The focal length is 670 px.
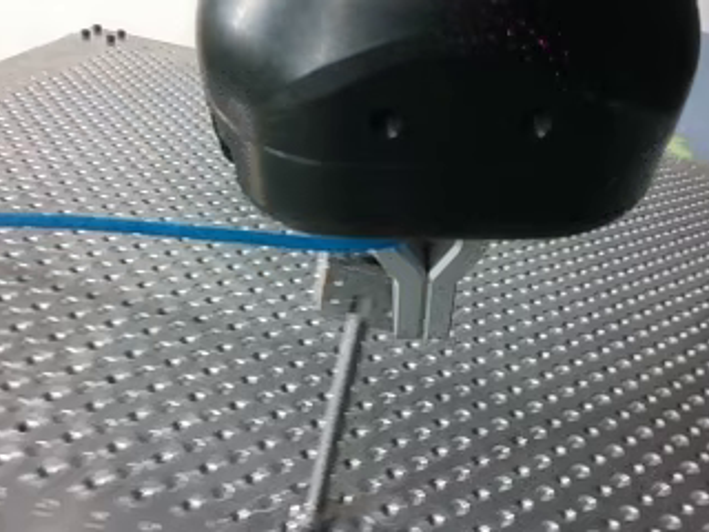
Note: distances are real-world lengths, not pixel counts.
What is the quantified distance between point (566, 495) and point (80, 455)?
22.1 cm

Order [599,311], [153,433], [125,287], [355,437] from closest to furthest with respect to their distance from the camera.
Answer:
[153,433]
[355,437]
[125,287]
[599,311]

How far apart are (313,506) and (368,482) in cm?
3.6

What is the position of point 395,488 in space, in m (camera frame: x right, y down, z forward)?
(0.019, 0.101, 0.302)

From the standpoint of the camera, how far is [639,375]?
409 mm

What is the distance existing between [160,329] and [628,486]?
0.837 ft

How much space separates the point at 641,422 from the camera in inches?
14.59

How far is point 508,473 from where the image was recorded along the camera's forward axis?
1.054ft

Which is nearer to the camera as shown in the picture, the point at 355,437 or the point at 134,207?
the point at 355,437

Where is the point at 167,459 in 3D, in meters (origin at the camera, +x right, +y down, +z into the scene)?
(-0.083, 0.086, 0.299)

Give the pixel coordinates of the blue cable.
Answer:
[116, 227]

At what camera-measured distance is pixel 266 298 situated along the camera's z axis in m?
0.41

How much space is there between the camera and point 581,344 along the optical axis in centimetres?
42.2

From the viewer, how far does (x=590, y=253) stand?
0.53 metres

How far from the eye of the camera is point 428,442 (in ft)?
1.08

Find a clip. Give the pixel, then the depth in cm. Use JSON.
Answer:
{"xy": [364, 280], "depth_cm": 21.5}

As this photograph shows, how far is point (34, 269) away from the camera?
398 millimetres

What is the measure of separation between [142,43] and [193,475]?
663mm

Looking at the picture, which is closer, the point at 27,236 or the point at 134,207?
the point at 27,236
